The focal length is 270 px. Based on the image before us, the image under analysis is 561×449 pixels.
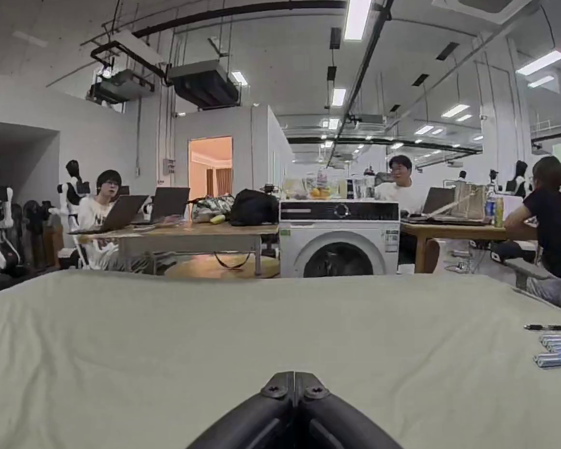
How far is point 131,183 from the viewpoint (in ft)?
18.46

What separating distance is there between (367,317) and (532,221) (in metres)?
1.17

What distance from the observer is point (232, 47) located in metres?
6.33

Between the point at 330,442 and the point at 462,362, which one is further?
the point at 462,362

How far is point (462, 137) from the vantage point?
6922mm

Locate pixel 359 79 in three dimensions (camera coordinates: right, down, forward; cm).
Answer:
(177.8, -341.8, 566.5)

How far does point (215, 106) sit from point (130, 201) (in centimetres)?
568.9

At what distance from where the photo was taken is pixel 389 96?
7.80 metres

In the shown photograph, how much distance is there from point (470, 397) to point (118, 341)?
0.66 metres

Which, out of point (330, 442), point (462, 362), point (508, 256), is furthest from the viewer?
point (508, 256)

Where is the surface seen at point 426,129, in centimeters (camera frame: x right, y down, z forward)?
(443.8, -305.0, 743.0)

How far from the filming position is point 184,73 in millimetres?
4667

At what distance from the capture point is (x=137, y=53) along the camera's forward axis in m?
3.58

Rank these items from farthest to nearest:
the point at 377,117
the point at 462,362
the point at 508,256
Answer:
the point at 377,117, the point at 508,256, the point at 462,362

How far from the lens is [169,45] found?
5.07 metres

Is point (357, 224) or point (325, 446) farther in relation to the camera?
point (357, 224)

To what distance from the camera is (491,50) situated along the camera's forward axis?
4.42m

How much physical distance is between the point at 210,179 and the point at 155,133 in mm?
1861

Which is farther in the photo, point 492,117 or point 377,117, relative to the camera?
point 377,117

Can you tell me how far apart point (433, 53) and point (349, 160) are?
164.95 inches

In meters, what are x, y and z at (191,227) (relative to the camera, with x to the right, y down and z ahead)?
(-0.422, 0.010, 1.252)

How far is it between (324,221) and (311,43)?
7123 mm

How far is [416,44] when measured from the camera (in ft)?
18.86
